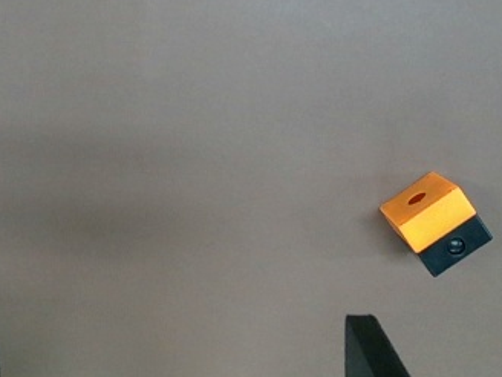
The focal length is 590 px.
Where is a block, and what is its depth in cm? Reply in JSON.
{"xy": [432, 215], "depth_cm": 58.1}
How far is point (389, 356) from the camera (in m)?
0.126
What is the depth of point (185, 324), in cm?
67.7
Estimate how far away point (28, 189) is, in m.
0.659
